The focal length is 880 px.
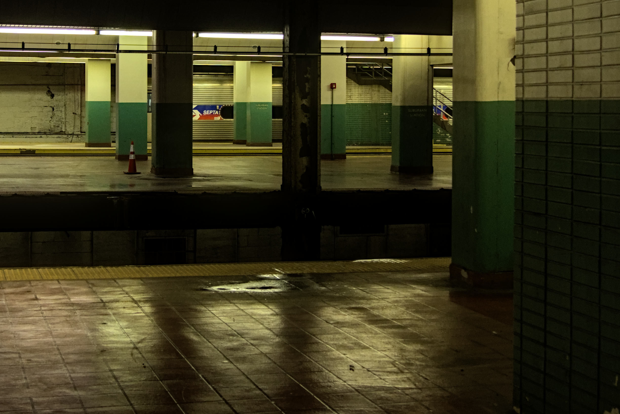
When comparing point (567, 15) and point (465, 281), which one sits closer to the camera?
point (567, 15)

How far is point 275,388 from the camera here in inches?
185

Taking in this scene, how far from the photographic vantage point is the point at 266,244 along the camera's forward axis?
17.1 m

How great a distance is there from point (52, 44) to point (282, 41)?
7.00 metres

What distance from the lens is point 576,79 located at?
4.01 m

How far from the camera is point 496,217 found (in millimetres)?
7693

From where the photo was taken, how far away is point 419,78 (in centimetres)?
2106

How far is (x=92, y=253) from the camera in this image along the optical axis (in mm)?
14166

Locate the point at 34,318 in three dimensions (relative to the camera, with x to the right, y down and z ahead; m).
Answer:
(-1.92, 0.78, 6.01)

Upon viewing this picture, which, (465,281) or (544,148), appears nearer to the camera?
(544,148)

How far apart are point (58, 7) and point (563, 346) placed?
41.3 feet

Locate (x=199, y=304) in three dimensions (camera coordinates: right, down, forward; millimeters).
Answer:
(-851, 740, 6720)

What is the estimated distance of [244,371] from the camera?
4.99 m

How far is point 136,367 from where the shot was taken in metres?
4.95

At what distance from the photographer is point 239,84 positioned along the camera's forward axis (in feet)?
97.0

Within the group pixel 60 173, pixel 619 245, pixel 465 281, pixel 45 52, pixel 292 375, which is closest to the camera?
pixel 619 245

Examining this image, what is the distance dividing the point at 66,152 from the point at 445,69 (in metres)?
13.5

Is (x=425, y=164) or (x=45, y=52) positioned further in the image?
(x=425, y=164)

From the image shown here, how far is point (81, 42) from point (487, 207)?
17.4 meters

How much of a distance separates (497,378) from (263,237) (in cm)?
1287

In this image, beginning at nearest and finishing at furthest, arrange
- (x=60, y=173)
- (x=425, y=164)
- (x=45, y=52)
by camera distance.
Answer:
1. (x=45, y=52)
2. (x=60, y=173)
3. (x=425, y=164)

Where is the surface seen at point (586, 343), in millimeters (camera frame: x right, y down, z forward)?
(1166, 572, 3992)

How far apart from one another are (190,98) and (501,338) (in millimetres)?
13901
